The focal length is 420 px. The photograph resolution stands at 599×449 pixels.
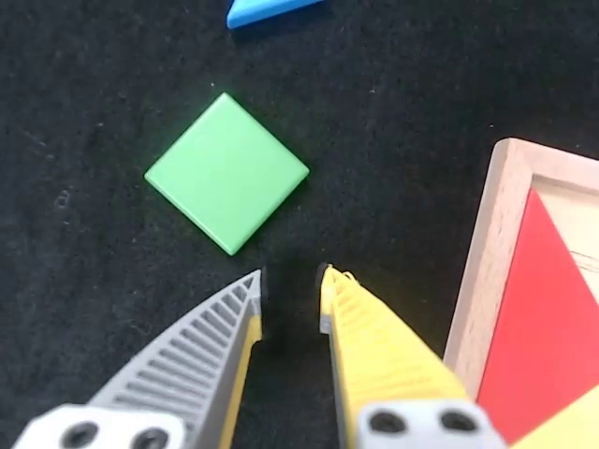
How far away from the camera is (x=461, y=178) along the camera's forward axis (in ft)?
0.469

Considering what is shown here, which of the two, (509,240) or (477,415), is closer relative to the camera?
(477,415)

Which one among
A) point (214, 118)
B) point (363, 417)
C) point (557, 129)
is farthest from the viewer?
point (557, 129)

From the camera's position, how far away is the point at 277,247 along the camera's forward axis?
136 mm

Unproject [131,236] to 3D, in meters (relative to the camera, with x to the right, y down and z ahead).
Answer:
(-0.049, 0.005, 0.131)

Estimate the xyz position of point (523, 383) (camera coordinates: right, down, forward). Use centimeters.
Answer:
(7.6, 5.3, 13.9)

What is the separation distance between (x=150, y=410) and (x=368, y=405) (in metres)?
0.039

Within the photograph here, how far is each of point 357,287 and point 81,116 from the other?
0.317ft

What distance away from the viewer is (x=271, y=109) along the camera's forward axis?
0.136 m

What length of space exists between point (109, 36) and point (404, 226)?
11.0 cm

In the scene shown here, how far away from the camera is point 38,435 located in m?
0.067

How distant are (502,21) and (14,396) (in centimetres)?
19.7

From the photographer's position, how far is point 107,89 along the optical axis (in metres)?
0.130

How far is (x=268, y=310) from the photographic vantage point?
0.136 m

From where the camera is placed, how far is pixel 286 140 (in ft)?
0.448

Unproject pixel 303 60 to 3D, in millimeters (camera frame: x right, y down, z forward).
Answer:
(5, -51, 137)

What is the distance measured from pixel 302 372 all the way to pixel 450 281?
57 mm

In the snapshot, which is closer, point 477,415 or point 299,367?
point 477,415

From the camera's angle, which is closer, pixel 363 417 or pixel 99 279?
pixel 363 417

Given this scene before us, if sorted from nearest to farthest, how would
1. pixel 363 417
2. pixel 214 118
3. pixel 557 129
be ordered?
pixel 363 417, pixel 214 118, pixel 557 129

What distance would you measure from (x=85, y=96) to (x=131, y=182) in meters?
0.029

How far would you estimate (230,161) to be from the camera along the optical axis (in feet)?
0.410

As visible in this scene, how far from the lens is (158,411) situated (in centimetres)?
7.7
